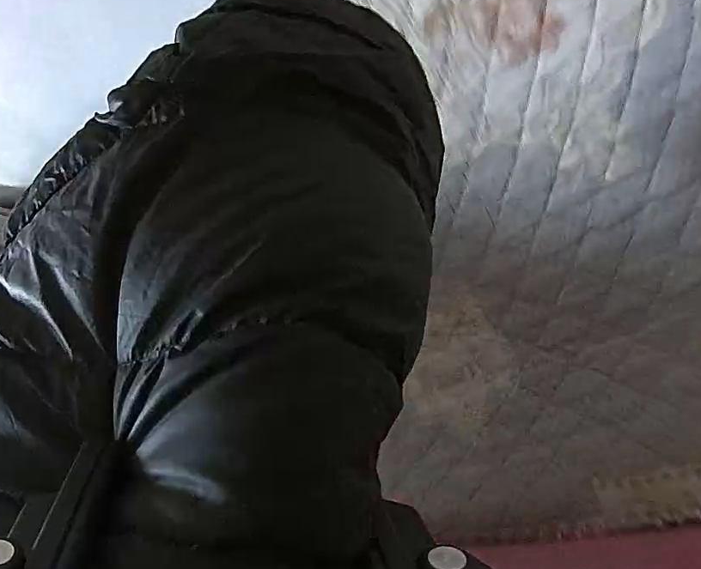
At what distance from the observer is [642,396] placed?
24.5 cm

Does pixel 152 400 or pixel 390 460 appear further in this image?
pixel 390 460

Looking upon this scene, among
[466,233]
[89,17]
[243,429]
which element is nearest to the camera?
[243,429]

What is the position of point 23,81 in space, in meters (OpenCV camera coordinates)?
(-0.381, -0.259, 0.521)

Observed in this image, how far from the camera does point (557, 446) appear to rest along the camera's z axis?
0.912ft

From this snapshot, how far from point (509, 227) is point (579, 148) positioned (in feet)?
0.195

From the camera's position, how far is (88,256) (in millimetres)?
89

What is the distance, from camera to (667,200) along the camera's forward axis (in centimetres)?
22.6

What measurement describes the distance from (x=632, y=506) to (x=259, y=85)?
0.266 m

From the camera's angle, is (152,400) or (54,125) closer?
(152,400)

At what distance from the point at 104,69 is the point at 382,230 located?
49.2cm

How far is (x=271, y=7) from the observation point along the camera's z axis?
4.76 inches

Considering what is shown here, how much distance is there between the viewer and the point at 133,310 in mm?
84

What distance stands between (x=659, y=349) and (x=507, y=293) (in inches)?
3.67

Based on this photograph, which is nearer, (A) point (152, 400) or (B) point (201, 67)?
(A) point (152, 400)

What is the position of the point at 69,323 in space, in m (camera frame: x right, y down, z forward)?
(-0.051, 0.007, 0.087)

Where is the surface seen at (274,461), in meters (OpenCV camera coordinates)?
(-0.010, 0.025, 0.073)

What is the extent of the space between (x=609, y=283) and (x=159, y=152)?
0.235 metres

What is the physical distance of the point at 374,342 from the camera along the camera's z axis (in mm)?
91

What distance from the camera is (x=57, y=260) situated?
0.091 metres

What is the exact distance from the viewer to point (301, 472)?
0.074 metres

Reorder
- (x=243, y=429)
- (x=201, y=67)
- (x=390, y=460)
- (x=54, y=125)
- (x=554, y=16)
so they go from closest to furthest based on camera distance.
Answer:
1. (x=243, y=429)
2. (x=201, y=67)
3. (x=554, y=16)
4. (x=390, y=460)
5. (x=54, y=125)
